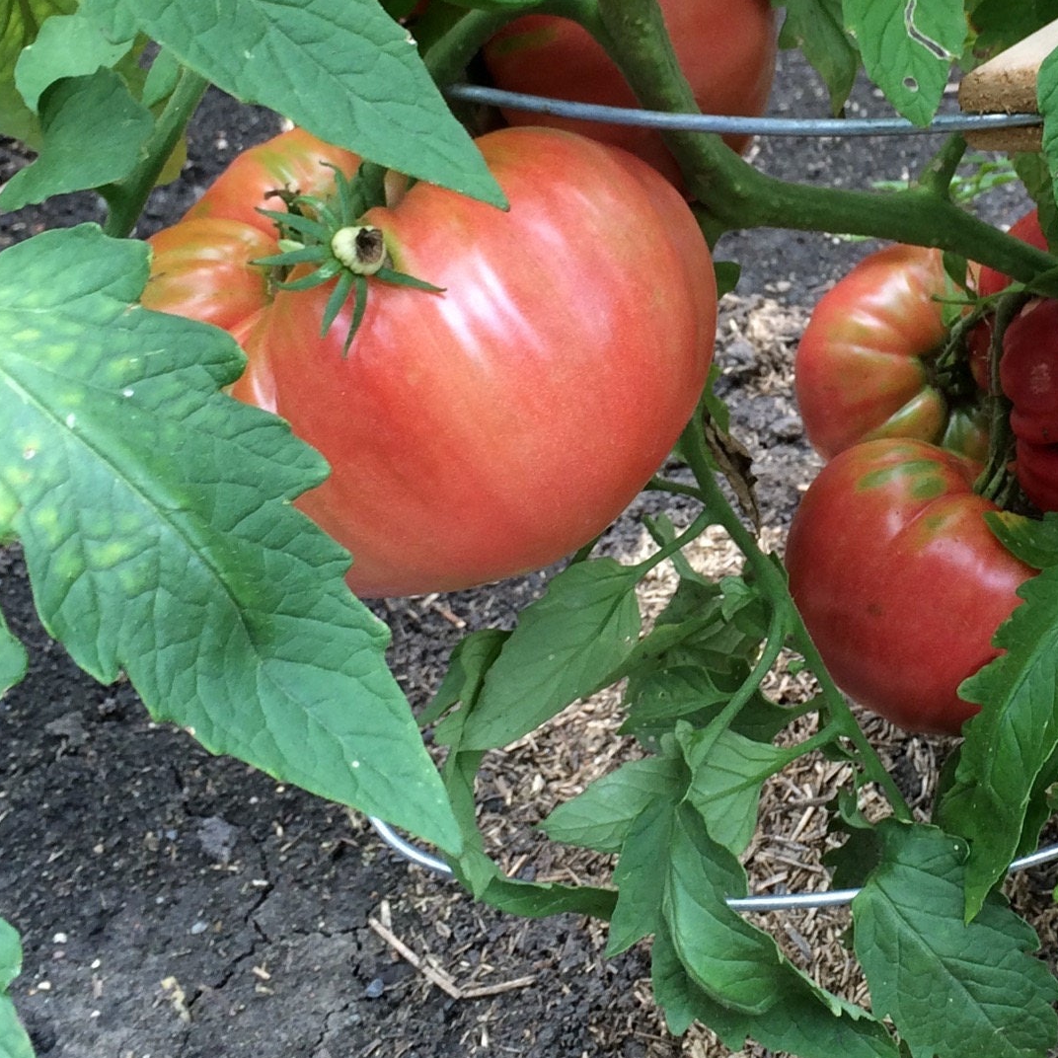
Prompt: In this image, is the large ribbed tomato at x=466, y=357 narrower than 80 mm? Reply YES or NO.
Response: NO.

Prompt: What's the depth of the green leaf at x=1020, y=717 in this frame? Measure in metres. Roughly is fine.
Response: Approx. 0.68 m.

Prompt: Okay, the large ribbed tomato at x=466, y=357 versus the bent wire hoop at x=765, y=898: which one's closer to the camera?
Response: The large ribbed tomato.

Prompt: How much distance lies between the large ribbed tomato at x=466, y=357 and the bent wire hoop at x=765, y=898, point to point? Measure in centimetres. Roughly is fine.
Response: Approx. 22 cm.

